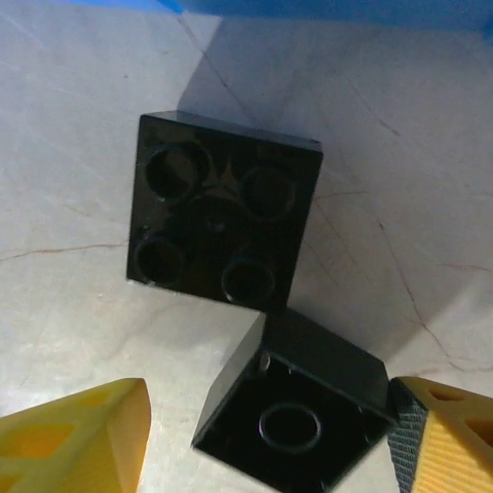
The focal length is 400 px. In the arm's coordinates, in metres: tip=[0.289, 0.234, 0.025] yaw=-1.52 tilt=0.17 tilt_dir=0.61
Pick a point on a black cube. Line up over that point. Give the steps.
Black cube: at (222, 195)
Where the gripper would land: (268, 400)
Error right in the image ≈ -0.007 m
Error up in the image ≈ 0.048 m
Image right, in the arm's axes = (cos(yaw), sin(yaw)) = (cos(-1.52), sin(-1.52)) = (0.051, -0.999)
Image up, in the arm's axes = (-sin(yaw), cos(yaw)) = (0.999, 0.051)
Move = error right * image right + error up * image up = -0.007 * (0.051, -0.999) + 0.048 * (0.999, 0.051) = (0.048, 0.009) m
Goal = tip + move = (0.289, 0.234) + (0.048, 0.009) = (0.337, 0.243) m
Distance to move = sqrt(0.048^2 + 0.009^2) = 0.049 m
Lined up before moving (within 0.02 m)? 0.049 >= 0.02, so no
